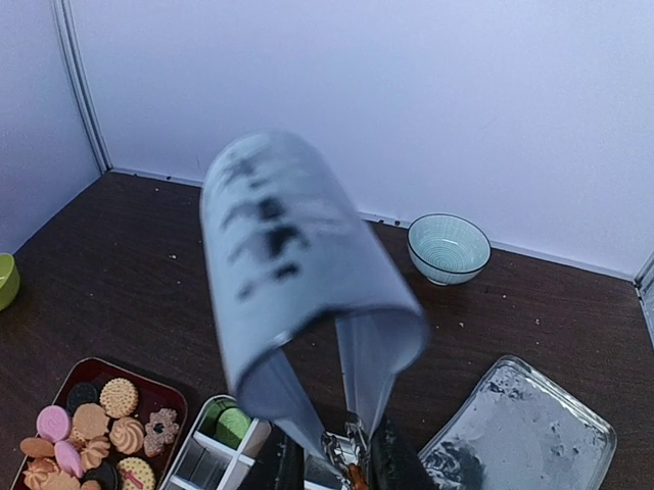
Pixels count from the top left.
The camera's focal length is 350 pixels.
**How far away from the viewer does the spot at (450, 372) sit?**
approximately 35.3 cm

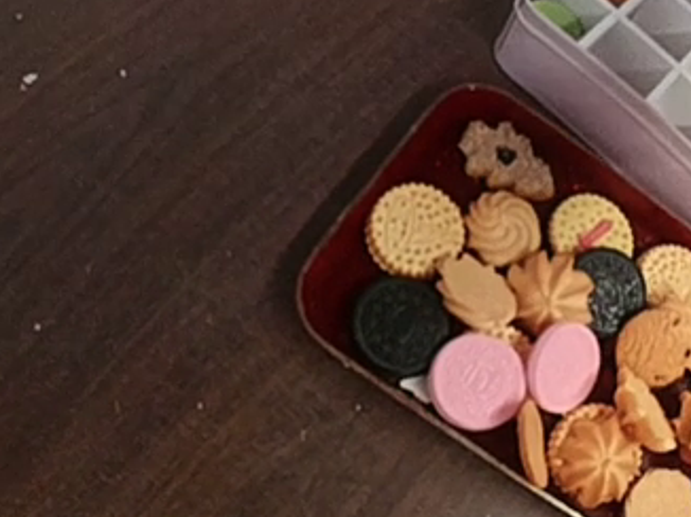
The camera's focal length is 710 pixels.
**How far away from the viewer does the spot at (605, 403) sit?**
approximately 33.5 cm

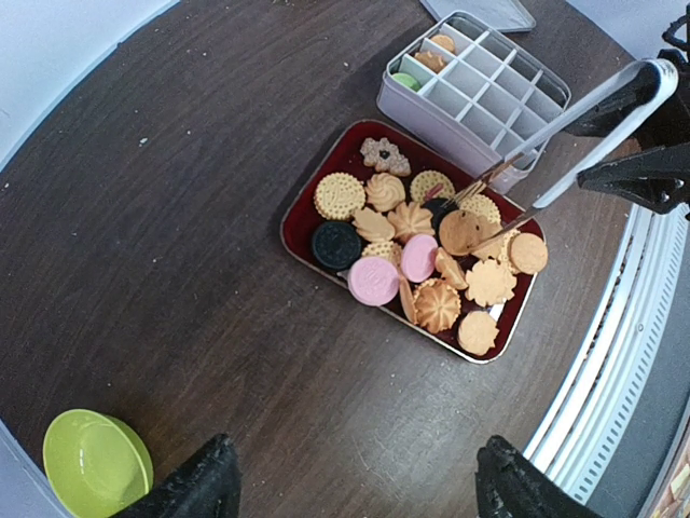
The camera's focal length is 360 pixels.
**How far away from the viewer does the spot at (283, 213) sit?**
approximately 34.1 cm

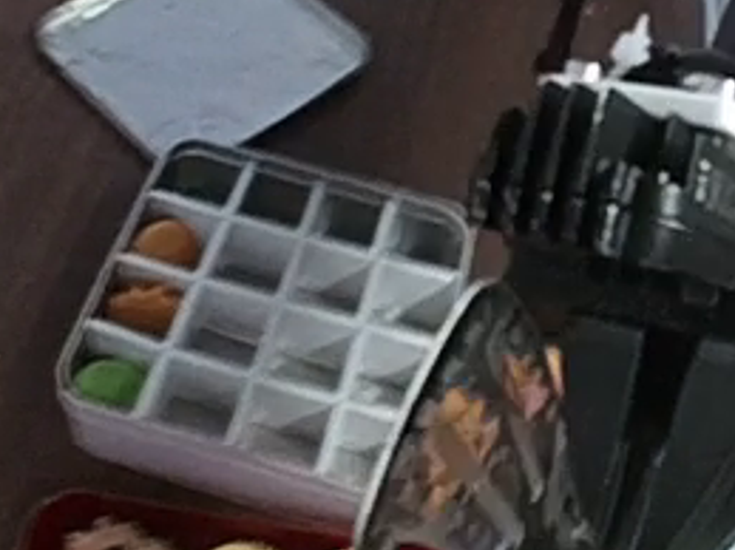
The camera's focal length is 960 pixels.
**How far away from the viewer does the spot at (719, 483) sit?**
approximately 18.6 cm

